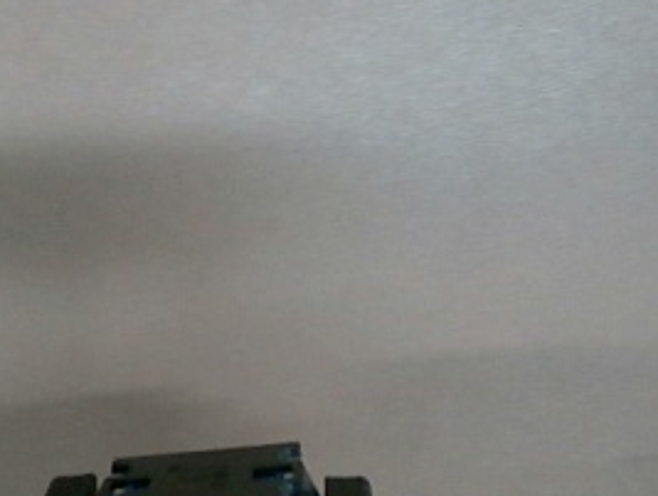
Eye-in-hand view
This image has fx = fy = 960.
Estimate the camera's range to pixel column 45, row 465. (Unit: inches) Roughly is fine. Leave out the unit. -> 9
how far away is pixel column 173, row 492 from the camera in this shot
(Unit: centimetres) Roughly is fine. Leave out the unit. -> 15
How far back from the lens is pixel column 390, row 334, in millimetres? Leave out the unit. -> 227
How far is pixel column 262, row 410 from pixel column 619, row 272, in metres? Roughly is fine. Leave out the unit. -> 0.09
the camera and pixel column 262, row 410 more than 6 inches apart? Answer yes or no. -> yes
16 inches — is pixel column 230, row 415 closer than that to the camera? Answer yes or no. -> yes
